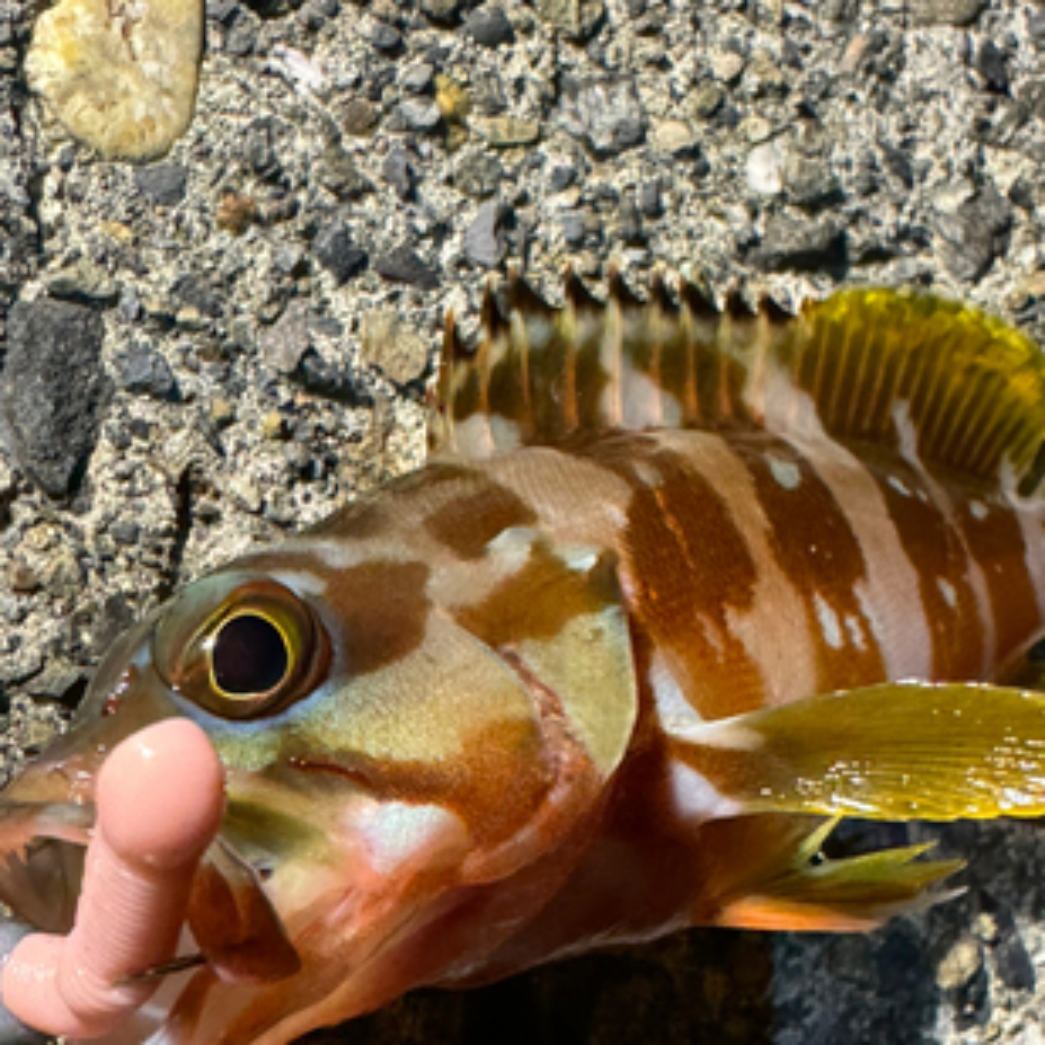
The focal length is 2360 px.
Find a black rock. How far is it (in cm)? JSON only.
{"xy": [49, 393], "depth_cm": 21.1}
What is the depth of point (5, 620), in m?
0.208
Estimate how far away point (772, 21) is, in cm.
23.9
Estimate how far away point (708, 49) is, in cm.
23.7
